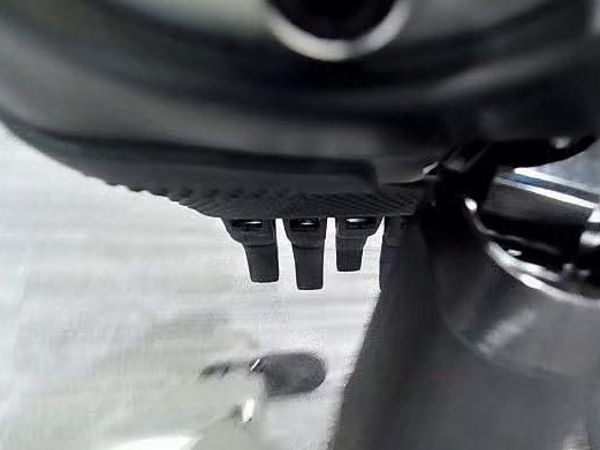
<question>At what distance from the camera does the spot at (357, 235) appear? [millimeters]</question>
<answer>127</answer>
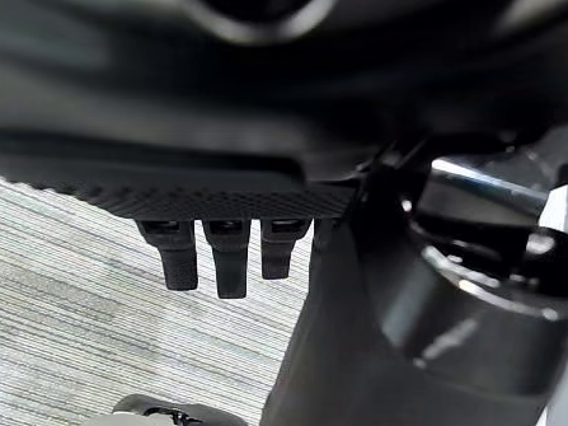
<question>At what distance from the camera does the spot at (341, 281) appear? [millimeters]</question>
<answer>68</answer>
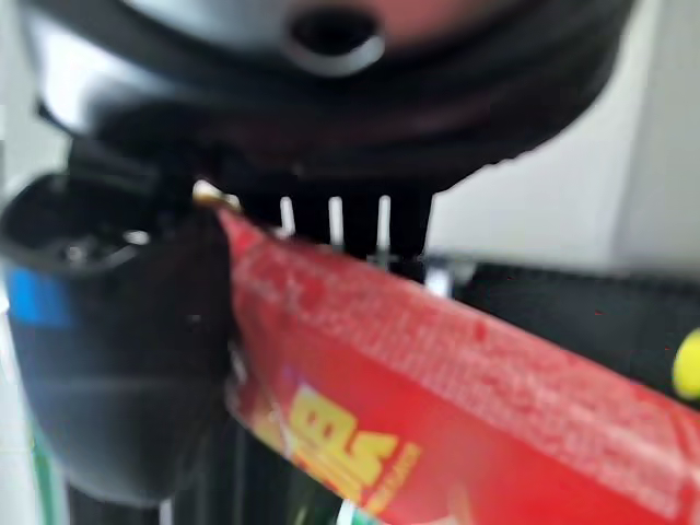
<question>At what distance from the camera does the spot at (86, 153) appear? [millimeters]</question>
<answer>53</answer>
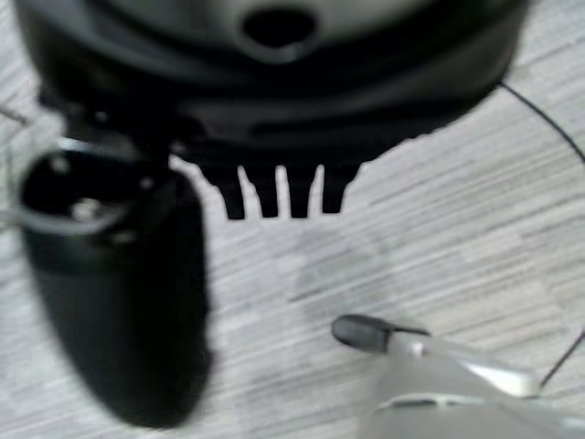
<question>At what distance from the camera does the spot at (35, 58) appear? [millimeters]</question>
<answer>46</answer>
